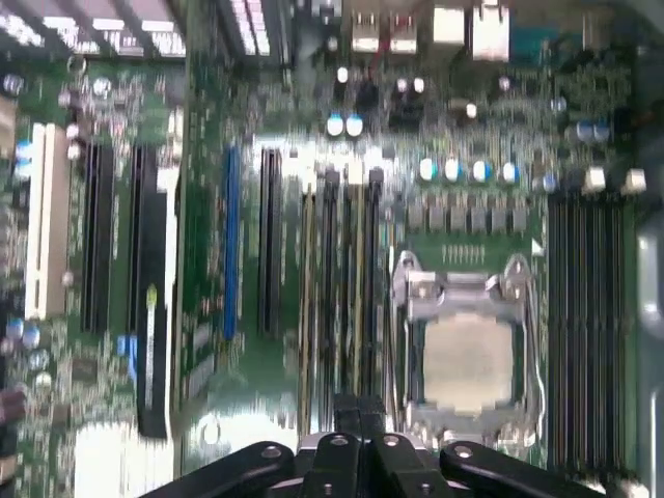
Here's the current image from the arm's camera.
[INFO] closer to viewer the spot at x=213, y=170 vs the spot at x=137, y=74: The spot at x=213, y=170
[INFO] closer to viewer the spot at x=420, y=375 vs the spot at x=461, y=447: The spot at x=461, y=447
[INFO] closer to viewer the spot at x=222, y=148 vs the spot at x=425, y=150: The spot at x=222, y=148
